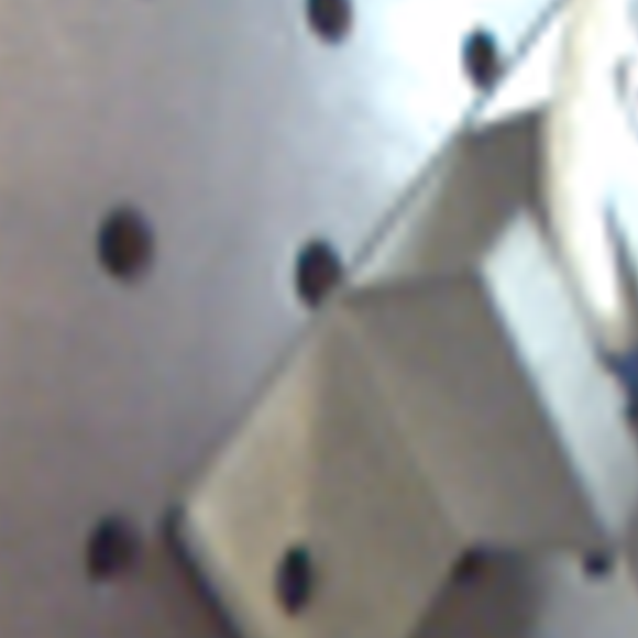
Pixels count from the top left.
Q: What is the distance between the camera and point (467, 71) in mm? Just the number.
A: 156
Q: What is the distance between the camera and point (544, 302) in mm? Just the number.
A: 115
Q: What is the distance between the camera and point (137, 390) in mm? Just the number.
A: 120
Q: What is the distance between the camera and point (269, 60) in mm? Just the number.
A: 131
